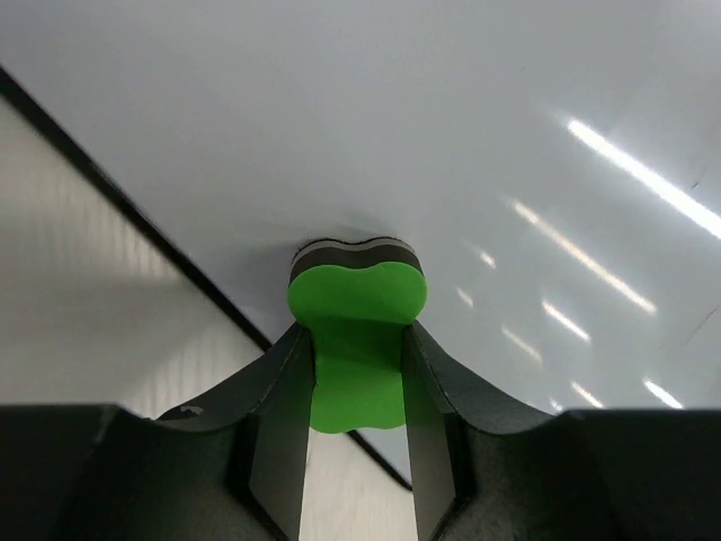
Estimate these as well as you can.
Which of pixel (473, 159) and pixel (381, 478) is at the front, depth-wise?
Pixel (473, 159).

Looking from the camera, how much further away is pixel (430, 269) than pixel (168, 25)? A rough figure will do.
3 cm.

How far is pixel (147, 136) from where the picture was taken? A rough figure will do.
13 cm.

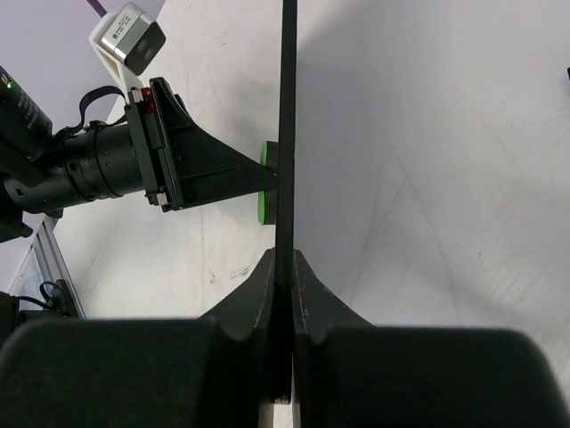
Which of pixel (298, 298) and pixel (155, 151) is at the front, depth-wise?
Pixel (298, 298).

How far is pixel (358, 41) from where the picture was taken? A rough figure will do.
33 cm.

